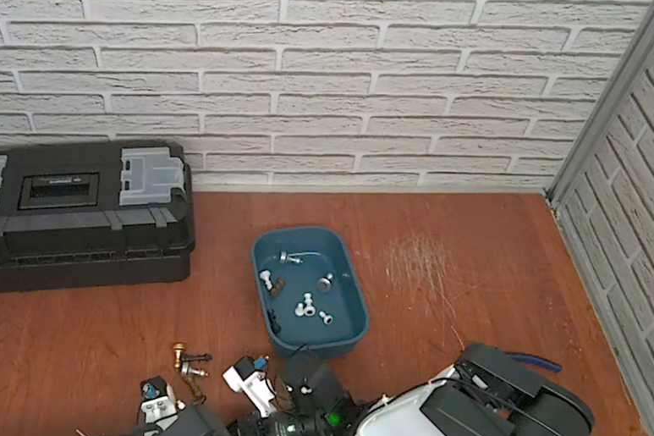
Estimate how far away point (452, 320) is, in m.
1.04
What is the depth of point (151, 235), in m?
0.96
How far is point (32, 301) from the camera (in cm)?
106.3
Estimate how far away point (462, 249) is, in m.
1.14
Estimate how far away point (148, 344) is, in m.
1.00
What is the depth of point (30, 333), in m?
1.02
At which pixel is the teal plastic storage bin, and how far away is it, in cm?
(315, 300), 105.7 cm
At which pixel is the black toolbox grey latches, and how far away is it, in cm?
(19, 216), 94.8 cm
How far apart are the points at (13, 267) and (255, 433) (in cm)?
47.1
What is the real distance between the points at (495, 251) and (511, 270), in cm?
5.3
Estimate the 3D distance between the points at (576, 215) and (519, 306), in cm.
29.6
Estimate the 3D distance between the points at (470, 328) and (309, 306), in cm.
27.5
